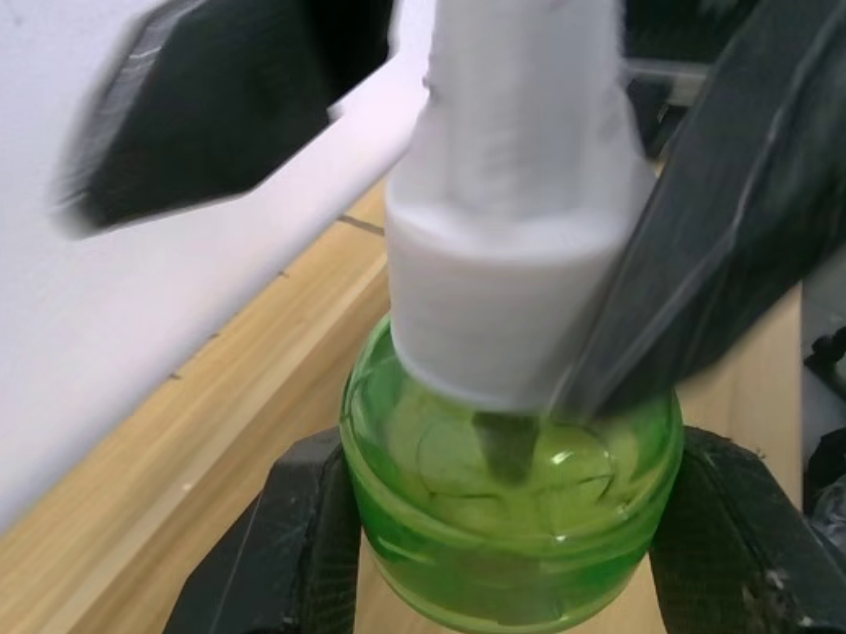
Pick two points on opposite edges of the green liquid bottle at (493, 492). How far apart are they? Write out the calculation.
Real size ≈ 3.8 cm
Endpoints: (344, 451), (653, 536)
Size in pixels = √((653 − 344)² + (536 − 451)²) = 320 px
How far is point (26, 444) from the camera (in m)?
0.272
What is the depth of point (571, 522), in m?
0.070
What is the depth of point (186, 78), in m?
0.071
